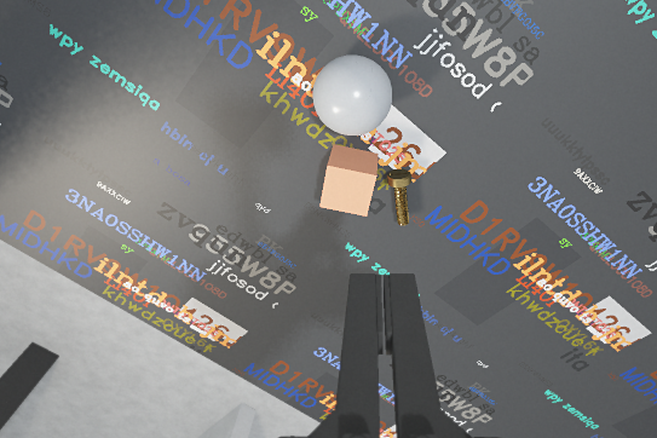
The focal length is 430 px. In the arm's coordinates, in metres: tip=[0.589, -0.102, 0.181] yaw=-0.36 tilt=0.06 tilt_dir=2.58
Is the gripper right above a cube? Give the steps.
Cube: at (350, 180)
Spot straight below the gripper: (387, 136)
Offset right in the picture ~ -0.020 m
Offset up in the picture ~ -0.016 m
Picture right, in the arm's axes = (cos(yaw), sin(yaw)) = (cos(-0.36), sin(-0.36)) = (0.936, -0.352)
Picture up, in the arm's axes = (-sin(yaw), cos(yaw)) = (0.352, 0.936)
Move = offset right * picture right + offset up * picture up = -0.020 * (0.936, -0.352) + (-0.016) * (0.352, 0.936) = (-0.024, -0.008) m
Goal = tip + move = (0.589, -0.102) + (-0.024, -0.008) = (0.565, -0.110) m
Distance to move = sqrt((-0.024)**2 + (-0.008)**2) = 0.025 m
Lined up (within 0.02 m)? 0.025 >= 0.02, so no
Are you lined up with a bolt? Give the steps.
Bolt: at (401, 192)
Spot straight below the gripper: (387, 136)
Offset right in the picture ~ 0.010 m
Offset up in the picture ~ -0.033 m
Picture right, in the arm's axes = (cos(yaw), sin(yaw)) = (cos(-0.36), sin(-0.36)) = (0.936, -0.352)
Picture up, in the arm's axes = (-sin(yaw), cos(yaw)) = (0.352, 0.936)
Move = offset right * picture right + offset up * picture up = 0.010 * (0.936, -0.352) + (-0.033) * (0.352, 0.936) = (-0.002, -0.034) m
Goal = tip + move = (0.589, -0.102) + (-0.002, -0.034) = (0.587, -0.136) m
Distance to move = sqrt((-0.002)**2 + (-0.034)**2) = 0.034 m
Lined up (within 0.02 m)? 0.034 >= 0.02, so no
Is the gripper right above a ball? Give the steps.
Ball: at (352, 94)
Spot straight below the gripper: (387, 136)
Offset right in the picture ~ -0.017 m
Offset up in the picture ~ 0.040 m
Picture right, in the arm's axes = (cos(yaw), sin(yaw)) = (cos(-0.36), sin(-0.36)) = (0.936, -0.352)
Picture up, in the arm's axes = (-sin(yaw), cos(yaw)) = (0.352, 0.936)
Move = offset right * picture right + offset up * picture up = -0.017 * (0.936, -0.352) + 0.040 * (0.352, 0.936) = (-0.002, 0.043) m
Goal = tip + move = (0.589, -0.102) + (-0.002, 0.043) = (0.587, -0.059) m
Distance to move = sqrt((-0.002)**2 + 0.043**2) = 0.043 m
Lined up (within 0.02 m)? 0.043 >= 0.02, so no
